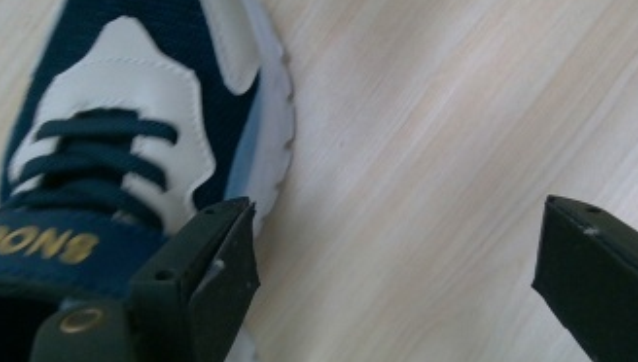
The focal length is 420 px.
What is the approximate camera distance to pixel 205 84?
14.4 centimetres

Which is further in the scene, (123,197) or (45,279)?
(123,197)

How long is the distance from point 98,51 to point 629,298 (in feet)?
0.528

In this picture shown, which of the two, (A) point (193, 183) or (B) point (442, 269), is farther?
(B) point (442, 269)

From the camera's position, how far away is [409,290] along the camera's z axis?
0.182 meters

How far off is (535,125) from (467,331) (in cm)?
9.5

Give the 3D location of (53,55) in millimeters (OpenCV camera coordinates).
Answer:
(-88, -42, 150)

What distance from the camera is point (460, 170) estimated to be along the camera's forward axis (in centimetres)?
17.7

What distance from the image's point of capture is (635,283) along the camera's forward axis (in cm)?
6.6

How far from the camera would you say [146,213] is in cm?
13.0

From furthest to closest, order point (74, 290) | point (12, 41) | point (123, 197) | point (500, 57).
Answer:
point (12, 41) > point (500, 57) > point (123, 197) > point (74, 290)

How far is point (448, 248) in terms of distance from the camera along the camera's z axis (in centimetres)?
17.9

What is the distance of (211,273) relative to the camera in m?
0.077

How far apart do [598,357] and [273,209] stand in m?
0.135

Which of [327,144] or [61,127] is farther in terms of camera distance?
[327,144]

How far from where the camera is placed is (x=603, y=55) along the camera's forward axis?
0.555ft

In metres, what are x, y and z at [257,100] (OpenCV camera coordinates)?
(-0.021, -0.029, 0.155)

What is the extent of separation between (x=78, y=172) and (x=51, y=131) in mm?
17

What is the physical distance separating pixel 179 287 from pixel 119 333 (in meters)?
0.010

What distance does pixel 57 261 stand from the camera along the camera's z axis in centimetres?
10.5

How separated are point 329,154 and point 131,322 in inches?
4.94

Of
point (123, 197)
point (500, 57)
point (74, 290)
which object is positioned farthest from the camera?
point (500, 57)

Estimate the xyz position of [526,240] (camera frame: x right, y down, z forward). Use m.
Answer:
(0.090, 0.026, 0.175)
